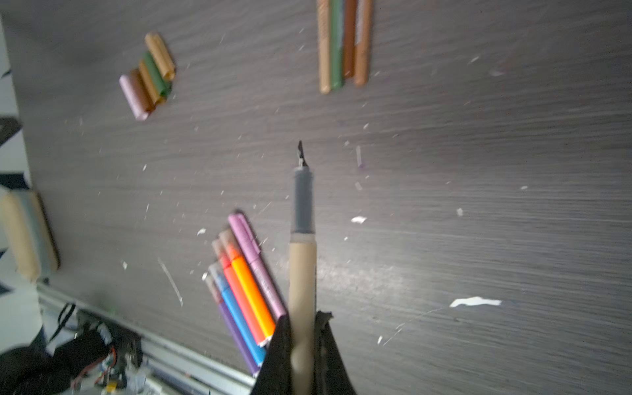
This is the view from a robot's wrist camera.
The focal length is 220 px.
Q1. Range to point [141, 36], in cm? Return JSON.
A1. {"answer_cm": 30.0}

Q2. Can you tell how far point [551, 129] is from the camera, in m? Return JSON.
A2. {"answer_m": 0.153}

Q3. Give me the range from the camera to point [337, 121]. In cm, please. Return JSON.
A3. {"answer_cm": 21.1}

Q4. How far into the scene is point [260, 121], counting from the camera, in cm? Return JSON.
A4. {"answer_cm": 24.3}

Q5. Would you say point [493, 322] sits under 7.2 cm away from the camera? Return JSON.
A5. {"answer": false}

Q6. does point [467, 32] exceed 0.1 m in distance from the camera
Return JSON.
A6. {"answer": true}

